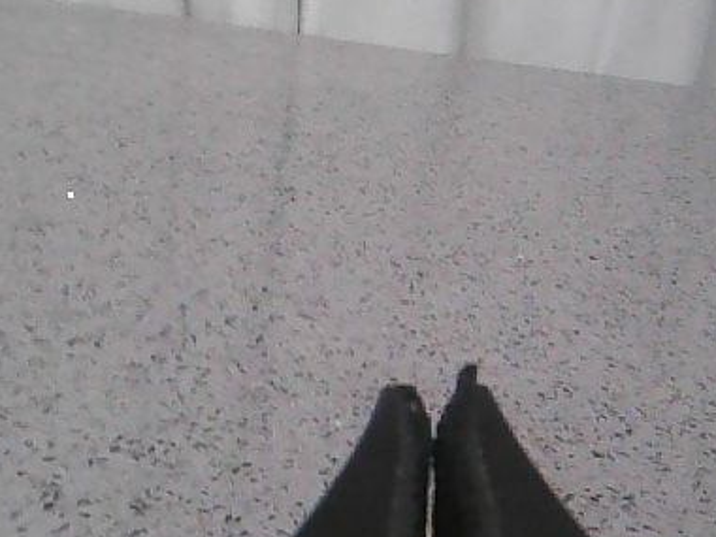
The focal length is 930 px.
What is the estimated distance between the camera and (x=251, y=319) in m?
0.29

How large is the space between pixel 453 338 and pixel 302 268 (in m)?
0.06

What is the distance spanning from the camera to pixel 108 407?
252 millimetres

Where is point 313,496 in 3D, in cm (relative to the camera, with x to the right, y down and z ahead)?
(-1.0, 5.4, 23.0)

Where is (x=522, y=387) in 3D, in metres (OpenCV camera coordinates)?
(0.049, 0.035, 0.276)

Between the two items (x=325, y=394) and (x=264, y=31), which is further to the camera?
(x=264, y=31)

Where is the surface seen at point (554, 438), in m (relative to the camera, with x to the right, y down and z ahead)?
(0.054, 0.047, 0.257)

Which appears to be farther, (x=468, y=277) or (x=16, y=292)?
(x=468, y=277)

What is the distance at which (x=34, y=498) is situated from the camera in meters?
0.22

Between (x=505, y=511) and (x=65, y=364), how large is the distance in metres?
0.20

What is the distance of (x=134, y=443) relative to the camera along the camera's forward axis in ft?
0.79

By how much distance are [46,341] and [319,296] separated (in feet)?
0.27

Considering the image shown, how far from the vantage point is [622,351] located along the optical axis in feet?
0.98

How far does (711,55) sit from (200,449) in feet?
1.57

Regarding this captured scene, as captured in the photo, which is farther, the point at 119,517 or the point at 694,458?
the point at 694,458

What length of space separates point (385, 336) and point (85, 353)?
8.7 centimetres

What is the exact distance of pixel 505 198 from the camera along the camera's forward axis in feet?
1.29

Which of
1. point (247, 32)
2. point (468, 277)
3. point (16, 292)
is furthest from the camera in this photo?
point (247, 32)

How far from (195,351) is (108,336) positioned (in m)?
0.03

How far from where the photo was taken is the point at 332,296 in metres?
0.31

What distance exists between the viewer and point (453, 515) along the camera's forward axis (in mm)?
97

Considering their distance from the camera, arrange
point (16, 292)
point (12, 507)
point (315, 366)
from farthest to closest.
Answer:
point (16, 292), point (315, 366), point (12, 507)

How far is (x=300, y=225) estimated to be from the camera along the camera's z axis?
35.3cm
